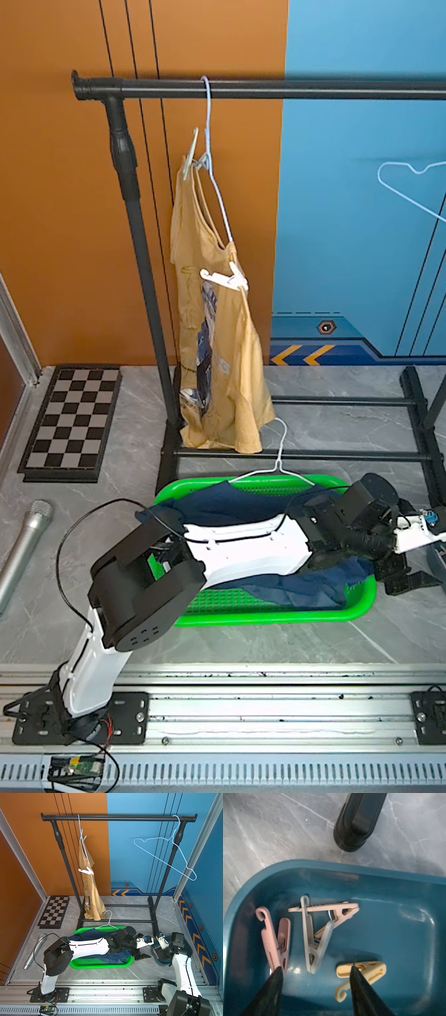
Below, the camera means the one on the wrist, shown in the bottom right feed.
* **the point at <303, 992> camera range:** 14 cm
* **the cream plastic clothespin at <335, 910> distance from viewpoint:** 14 cm
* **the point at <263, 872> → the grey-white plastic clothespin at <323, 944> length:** 8 cm
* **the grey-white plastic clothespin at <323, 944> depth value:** 13 cm
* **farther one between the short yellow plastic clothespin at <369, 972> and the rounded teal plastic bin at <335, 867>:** The short yellow plastic clothespin
